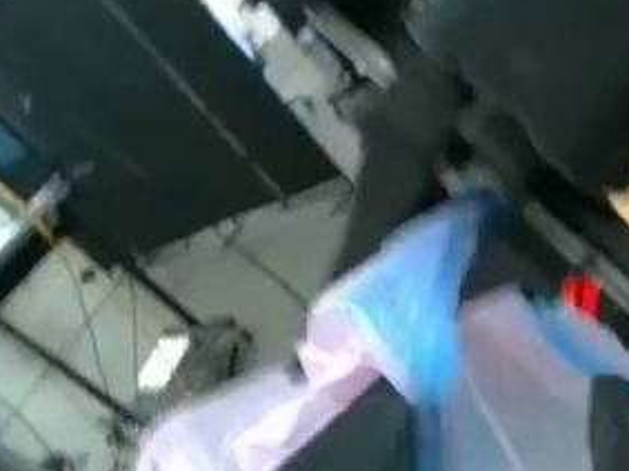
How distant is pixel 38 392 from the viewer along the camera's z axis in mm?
3213

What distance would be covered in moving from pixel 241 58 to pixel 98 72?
690 mm

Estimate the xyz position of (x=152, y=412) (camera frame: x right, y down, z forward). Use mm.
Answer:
(-675, 759, 3193)

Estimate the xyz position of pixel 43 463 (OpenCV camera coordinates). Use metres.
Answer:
(-1.040, 0.897, 2.977)

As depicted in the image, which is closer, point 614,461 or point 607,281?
point 614,461

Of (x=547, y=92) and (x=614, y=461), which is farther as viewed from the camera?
(x=547, y=92)

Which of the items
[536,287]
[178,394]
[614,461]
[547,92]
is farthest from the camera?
[178,394]

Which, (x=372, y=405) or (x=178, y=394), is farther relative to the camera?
(x=178, y=394)

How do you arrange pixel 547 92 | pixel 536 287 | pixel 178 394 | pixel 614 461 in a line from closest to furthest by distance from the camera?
pixel 614 461 < pixel 547 92 < pixel 536 287 < pixel 178 394

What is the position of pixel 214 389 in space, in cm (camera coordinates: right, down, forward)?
(-41.6, 67.1, 319.2)

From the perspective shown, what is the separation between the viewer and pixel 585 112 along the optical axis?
0.416 feet

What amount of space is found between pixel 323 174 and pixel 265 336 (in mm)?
903

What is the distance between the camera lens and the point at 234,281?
397.5 cm

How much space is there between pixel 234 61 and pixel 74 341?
1.428 metres

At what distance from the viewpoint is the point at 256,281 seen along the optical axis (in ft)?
12.392

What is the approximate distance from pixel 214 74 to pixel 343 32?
11.108 ft

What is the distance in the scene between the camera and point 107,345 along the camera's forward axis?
11.427 ft

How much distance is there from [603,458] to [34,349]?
3336 mm

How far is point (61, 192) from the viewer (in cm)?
303.0

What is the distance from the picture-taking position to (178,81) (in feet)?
11.603

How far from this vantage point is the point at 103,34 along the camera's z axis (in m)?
3.522

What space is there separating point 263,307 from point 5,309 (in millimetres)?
1051

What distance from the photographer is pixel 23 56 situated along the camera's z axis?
3.679m
